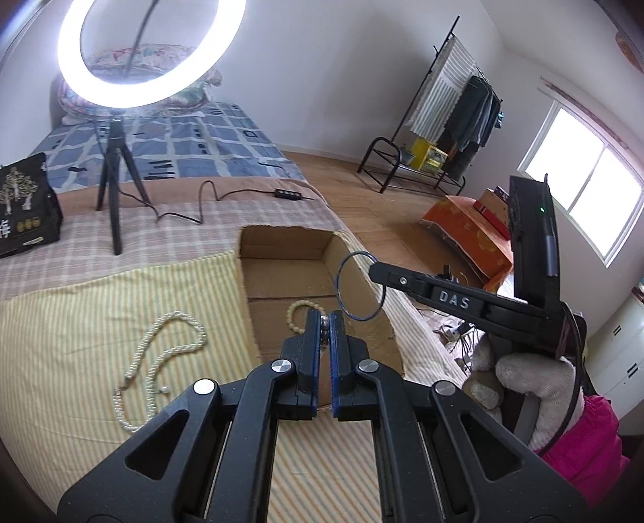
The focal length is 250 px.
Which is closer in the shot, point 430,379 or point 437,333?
point 430,379

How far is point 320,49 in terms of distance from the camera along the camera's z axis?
4.128 feet

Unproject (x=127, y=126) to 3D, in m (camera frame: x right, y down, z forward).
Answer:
(-0.730, -0.476, 0.614)

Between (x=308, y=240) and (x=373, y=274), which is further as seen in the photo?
(x=308, y=240)

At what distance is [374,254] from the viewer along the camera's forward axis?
1.177 m

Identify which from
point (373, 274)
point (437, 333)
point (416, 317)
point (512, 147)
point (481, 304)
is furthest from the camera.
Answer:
point (512, 147)

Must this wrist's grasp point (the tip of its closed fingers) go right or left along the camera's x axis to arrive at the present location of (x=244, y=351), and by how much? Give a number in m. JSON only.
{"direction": "left", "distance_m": 0.095}

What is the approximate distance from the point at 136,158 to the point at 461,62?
2244 mm

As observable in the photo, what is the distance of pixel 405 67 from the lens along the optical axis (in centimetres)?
160.5

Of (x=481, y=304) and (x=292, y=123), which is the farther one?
(x=292, y=123)

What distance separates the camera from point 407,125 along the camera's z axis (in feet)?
5.462

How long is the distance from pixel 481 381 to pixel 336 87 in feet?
6.373

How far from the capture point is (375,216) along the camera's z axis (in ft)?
4.876

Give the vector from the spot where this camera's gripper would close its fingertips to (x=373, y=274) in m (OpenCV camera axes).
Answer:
(0.045, -0.017, 0.084)

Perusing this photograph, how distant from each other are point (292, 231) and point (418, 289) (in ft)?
0.850

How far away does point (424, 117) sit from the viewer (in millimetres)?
1634

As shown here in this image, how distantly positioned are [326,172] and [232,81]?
93.4cm

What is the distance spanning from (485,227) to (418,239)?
50.7 cm

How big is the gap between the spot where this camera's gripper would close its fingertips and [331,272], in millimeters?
292

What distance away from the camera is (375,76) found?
5.215 ft

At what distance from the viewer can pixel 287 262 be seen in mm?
407

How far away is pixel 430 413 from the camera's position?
0.058 meters

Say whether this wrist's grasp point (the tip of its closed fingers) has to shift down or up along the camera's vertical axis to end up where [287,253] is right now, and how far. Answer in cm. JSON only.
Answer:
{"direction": "up", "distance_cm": 3.6}

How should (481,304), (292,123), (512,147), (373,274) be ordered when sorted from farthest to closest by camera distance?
1. (512,147)
2. (292,123)
3. (373,274)
4. (481,304)

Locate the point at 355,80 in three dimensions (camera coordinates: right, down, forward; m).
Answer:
(0.250, -1.329, 1.558)

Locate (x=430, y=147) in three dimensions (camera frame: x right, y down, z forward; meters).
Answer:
(0.941, -0.924, 1.881)

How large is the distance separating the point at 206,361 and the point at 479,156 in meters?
3.450
